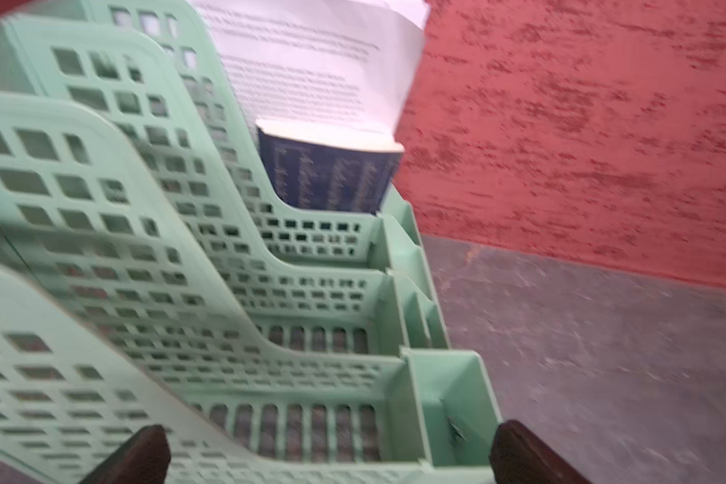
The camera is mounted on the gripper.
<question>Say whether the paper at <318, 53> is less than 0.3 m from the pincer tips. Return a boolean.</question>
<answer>true</answer>
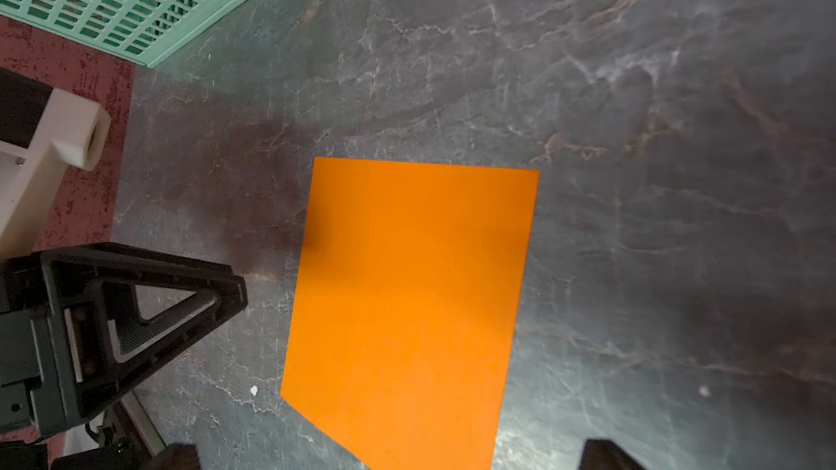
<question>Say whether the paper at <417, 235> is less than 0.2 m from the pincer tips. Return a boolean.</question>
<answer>true</answer>
